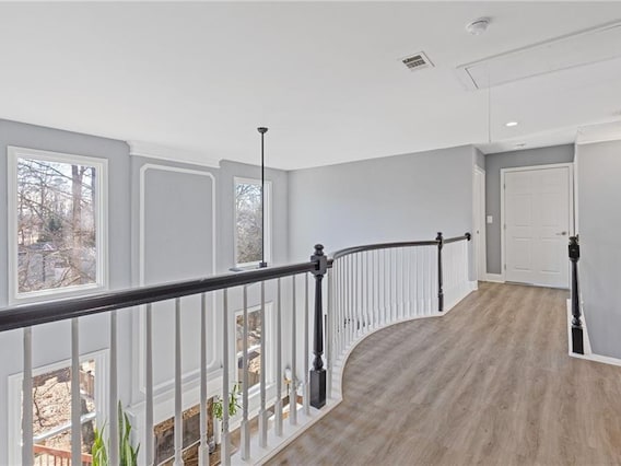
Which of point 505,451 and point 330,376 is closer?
point 505,451

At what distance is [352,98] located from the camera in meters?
3.06

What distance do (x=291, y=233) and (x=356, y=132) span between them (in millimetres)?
3489

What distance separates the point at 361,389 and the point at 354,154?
4096 millimetres

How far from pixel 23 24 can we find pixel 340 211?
17.3 feet

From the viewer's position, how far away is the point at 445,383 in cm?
242

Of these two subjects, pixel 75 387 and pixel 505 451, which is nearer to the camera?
pixel 75 387

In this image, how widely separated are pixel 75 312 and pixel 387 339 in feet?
9.23

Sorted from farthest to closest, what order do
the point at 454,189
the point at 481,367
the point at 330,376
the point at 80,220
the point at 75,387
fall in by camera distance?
the point at 454,189
the point at 80,220
the point at 481,367
the point at 330,376
the point at 75,387

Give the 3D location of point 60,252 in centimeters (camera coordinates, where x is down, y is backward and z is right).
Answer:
(22, -385, -286)

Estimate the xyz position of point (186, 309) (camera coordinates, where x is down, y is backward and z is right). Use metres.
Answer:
(1.08, -4.88, -1.78)

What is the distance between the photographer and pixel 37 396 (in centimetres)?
348

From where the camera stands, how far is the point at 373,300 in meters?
3.56

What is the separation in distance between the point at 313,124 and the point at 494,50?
76.4 inches

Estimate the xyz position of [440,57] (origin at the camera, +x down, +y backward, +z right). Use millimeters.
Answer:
(-1159, -2322, 852)

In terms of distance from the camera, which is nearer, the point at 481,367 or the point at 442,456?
the point at 442,456

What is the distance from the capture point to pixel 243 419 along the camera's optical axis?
159 cm

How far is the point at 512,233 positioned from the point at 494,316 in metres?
2.70

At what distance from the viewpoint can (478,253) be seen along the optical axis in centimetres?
620

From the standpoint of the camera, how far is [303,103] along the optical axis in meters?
3.14

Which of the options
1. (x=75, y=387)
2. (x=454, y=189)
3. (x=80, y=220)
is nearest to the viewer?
(x=75, y=387)

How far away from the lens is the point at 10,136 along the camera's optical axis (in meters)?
3.41

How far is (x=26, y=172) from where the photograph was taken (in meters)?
3.60
